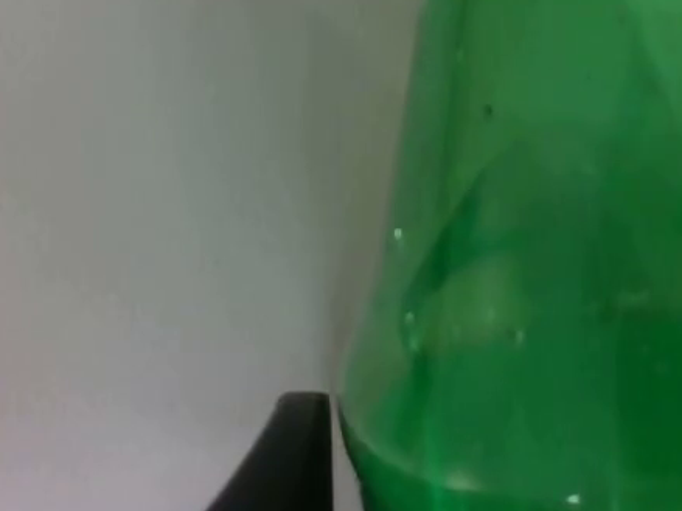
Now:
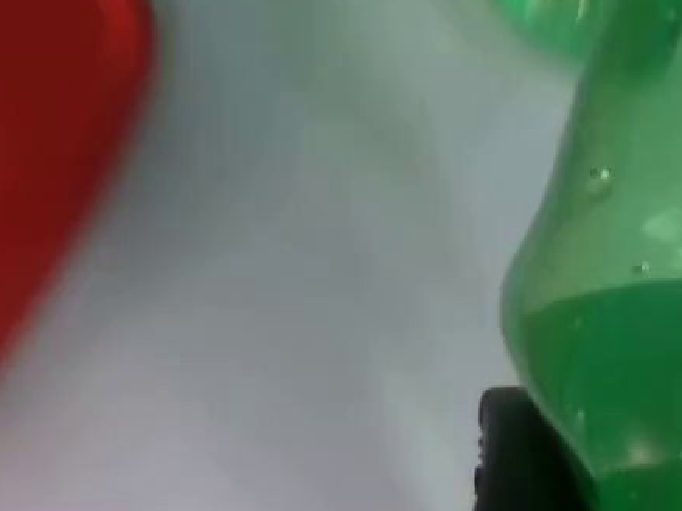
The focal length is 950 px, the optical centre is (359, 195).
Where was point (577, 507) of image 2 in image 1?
on the gripper
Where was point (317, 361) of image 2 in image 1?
[212, 210]
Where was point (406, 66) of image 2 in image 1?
out of view
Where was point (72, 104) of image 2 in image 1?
out of view
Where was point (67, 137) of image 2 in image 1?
out of view
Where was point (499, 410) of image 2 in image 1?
on the gripper
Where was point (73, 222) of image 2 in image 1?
out of view
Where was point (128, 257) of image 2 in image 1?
out of view
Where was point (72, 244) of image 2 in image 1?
out of view
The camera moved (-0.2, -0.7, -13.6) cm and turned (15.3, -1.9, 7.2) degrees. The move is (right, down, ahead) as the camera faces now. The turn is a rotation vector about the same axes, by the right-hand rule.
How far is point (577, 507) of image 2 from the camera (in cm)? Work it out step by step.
Match in image 1: it moves with the camera, so can't triangulate
Estimated depth ≈ 8.7 cm
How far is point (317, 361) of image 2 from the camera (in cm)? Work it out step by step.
Match in image 1: (212, 210)
Lens distortion: small
Corrected for the turn = (212, 210) rotated by (-15.3, 1.9, -7.2) degrees = (258, 487)
Parallax in y = 487 − 361 = 126 px
Pixels from centre = 487 − 195 = 292 px
Depth = (focal length × move down − pixels from centre × move ahead) ÷ parallax = (950 × (-0.7) − 292 × (-13.6)) ÷ 126 = (-665 − (-3971.2)) ÷ 126 = 3306.2 ÷ 126 = 26.2 cm
